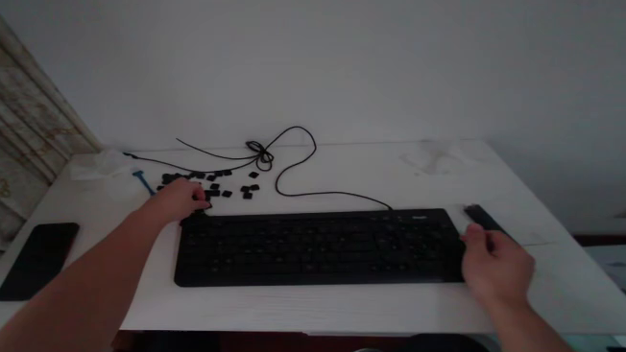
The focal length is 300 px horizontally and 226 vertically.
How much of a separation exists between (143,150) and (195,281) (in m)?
0.39

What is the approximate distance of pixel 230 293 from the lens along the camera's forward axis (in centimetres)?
37.7

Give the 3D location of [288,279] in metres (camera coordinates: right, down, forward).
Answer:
(-0.036, 0.190, 0.409)

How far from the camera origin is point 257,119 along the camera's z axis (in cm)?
61.7

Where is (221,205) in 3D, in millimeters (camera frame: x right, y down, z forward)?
(-162, 68, 504)

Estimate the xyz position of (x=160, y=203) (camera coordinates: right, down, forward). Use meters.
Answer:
(-0.212, 0.050, 0.381)

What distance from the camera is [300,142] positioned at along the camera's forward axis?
613 mm

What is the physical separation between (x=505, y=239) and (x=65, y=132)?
760 mm

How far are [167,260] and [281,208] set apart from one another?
212 millimetres

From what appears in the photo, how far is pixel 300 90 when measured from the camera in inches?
24.49

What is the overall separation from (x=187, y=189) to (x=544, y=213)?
21.93 inches

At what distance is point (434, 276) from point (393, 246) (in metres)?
0.07

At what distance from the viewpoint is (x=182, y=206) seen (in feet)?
1.39

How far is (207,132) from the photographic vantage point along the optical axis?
0.60 m

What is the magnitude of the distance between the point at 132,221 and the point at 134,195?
0.20 metres

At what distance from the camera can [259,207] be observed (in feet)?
1.66

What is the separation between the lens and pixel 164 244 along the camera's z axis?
432 millimetres

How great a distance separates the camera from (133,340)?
834 mm
